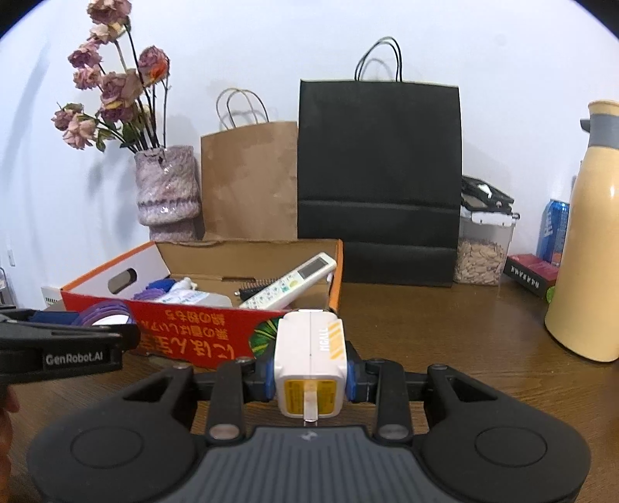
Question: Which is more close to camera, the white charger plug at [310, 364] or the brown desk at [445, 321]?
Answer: white charger plug

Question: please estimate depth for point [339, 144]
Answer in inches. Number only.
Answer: 15.5

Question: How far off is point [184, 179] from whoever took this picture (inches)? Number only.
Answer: 18.9

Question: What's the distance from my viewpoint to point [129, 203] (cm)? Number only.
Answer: 61.6

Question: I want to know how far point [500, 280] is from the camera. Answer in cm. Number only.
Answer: 44.5

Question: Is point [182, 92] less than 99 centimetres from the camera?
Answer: yes

